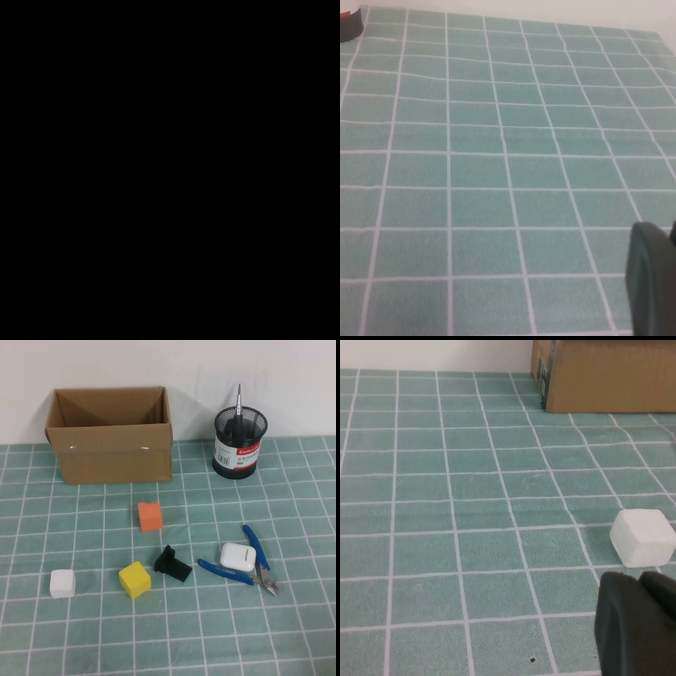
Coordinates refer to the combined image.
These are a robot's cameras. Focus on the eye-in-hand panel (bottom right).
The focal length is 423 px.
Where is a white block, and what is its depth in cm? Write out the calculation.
Pixel: (644, 538)
Edges: (644, 509), (644, 567)
Size in pixels = 567 − 509 = 58 px
Actual size ≈ 4.3 cm
Distance = focal length × actual size ÷ size in pixels = 423 × 4.3 ÷ 58 = 31.4 cm
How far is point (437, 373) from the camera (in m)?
0.538
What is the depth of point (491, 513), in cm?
34.4
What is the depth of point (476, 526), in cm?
33.2
